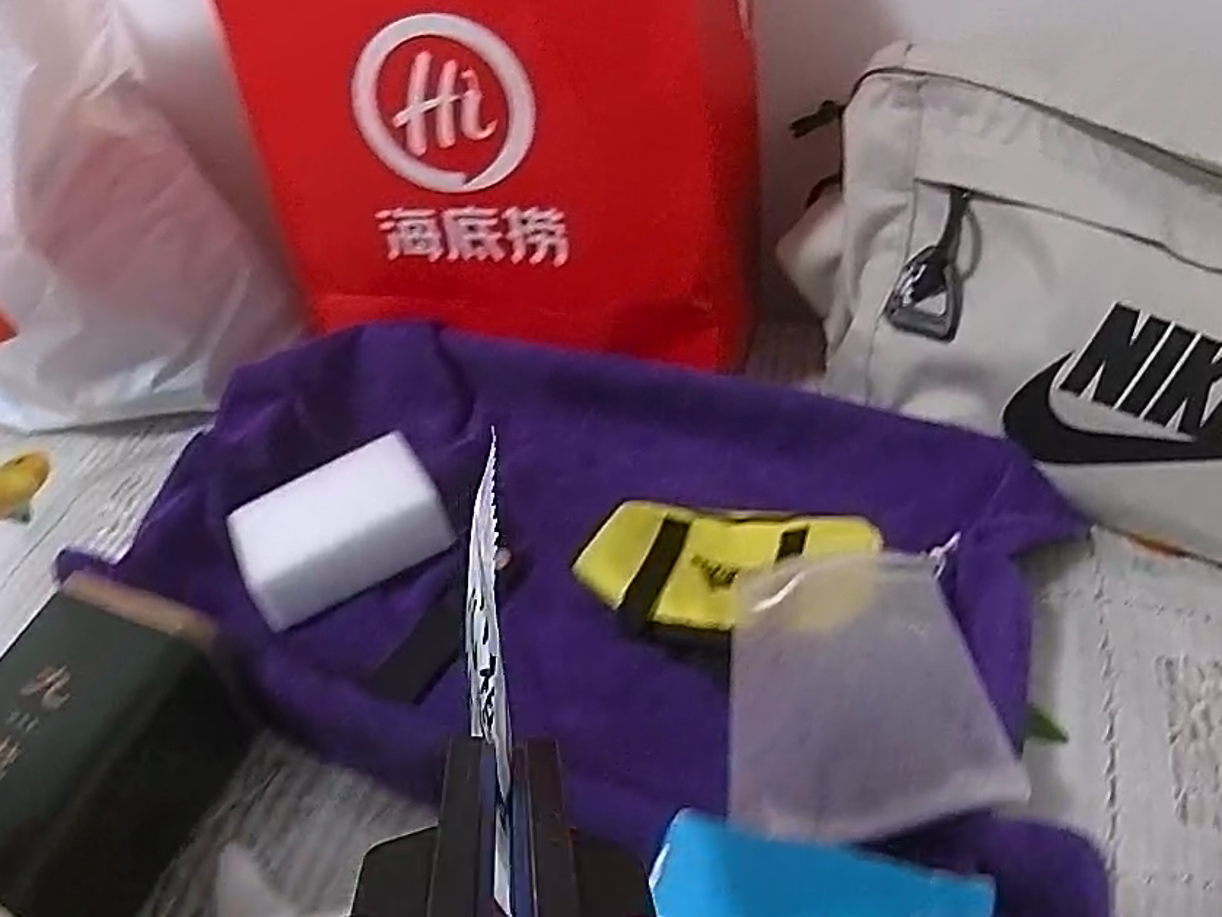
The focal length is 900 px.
1. To get the white sponge at (356, 521) to the horizontal middle of the wrist-camera image, which way does it need to be moved sideways?
right
2. The purple towel at (592, 429) doesn't move. Which way, right or left, does the white sponge at (356, 521) need to travel in the image to reach it?
right
